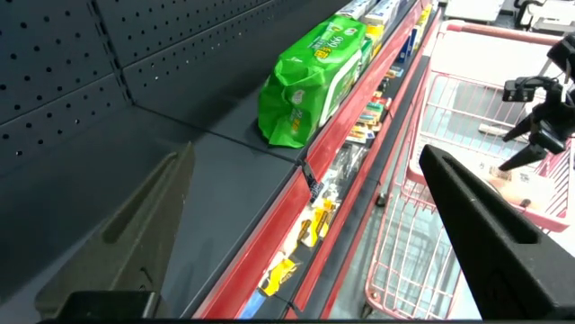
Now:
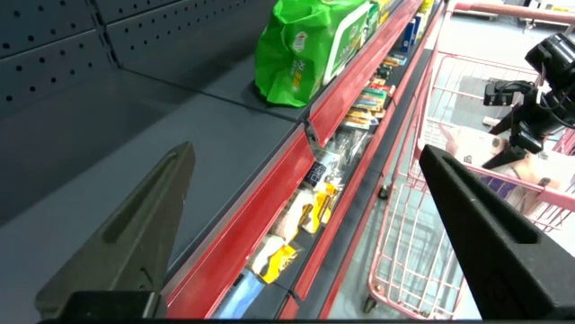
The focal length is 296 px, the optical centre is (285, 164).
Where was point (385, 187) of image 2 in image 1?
[382, 195]
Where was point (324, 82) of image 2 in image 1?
[320, 124]
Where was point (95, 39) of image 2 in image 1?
[113, 81]
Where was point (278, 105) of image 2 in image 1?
[279, 146]
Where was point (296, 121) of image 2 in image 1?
[295, 161]
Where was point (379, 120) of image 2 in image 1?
[375, 133]
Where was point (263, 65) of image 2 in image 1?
[265, 112]
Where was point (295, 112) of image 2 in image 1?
[293, 153]
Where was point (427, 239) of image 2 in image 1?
[422, 247]
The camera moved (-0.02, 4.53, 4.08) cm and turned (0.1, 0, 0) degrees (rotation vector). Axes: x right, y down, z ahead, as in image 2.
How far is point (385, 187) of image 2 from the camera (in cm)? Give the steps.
Same point in image 1: (382, 195)
Lens distortion: small
With the camera's turn undone = (382, 195) rotated by (-0.1, 0, 0) degrees = (382, 196)
Disparity in y = 196 - 187 = 9 px, too small to triangulate
Depth by eye ≈ 140.1 cm
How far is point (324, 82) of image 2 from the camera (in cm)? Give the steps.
Same point in image 1: (320, 124)
Lens distortion: small
With the camera's turn undone = (320, 124) rotated by (-0.1, 0, 0) degrees = (320, 125)
Disparity in y = 125 - 82 = 43 px
Pixels from centre = 125 - 164 = -39 px
Depth = (focal length · move down - pixels from centre · move ahead) / disparity = (296 · 4.53 - (-39) · 4.08) / 43 = (1340.88 - (-159.12)) / 43 = 1500 / 43 = 34.9 cm
